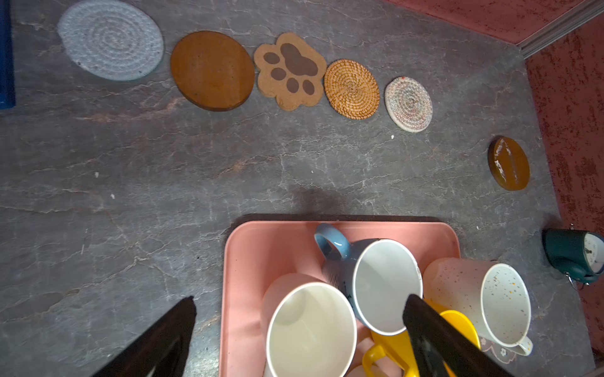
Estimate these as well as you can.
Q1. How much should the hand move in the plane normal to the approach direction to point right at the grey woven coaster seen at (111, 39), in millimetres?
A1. left 233 / up 123

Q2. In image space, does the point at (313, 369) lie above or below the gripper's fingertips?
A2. below

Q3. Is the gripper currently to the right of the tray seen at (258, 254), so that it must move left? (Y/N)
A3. Y

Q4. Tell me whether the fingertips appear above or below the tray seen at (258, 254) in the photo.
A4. below

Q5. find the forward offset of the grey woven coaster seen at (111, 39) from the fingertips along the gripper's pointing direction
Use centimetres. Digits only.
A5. 26

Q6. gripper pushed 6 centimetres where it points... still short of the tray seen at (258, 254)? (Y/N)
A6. Y

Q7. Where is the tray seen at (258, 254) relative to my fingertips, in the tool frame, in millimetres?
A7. left 51 / down 110 / forward 149

